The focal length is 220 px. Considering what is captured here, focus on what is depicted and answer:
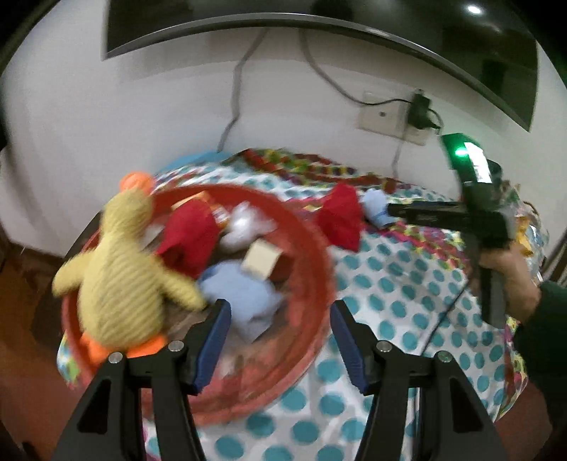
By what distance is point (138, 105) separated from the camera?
0.344m

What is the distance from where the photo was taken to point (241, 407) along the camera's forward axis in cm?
11.9

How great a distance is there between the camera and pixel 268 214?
0.318 m

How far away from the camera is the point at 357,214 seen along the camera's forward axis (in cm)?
29.8

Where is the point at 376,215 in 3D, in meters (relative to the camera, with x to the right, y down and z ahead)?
(0.149, -0.045, 0.310)

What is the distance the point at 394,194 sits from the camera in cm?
41.8

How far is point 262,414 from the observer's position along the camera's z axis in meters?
0.144

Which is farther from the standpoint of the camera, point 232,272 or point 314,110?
point 314,110

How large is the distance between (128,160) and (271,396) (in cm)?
60.4

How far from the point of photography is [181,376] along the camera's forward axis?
6.1cm

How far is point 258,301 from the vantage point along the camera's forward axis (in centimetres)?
18.3

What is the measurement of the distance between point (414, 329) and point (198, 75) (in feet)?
1.811

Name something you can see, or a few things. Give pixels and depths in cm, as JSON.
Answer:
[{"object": "light blue folded cloth", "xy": [377, 209], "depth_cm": 31.3}, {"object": "red cloth", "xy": [191, 234], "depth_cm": 19.3}, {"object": "round red tray", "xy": [311, 248], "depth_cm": 25.8}, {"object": "white bag", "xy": [245, 223], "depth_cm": 26.2}, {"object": "yellow plush duck", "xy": [120, 276], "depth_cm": 15.3}]

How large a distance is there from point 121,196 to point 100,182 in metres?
0.508

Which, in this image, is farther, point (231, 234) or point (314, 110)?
point (314, 110)

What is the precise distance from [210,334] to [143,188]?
8.68 inches

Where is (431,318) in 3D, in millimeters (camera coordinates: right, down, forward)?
(191, 93, 215)

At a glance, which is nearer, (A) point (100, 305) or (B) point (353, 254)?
(A) point (100, 305)
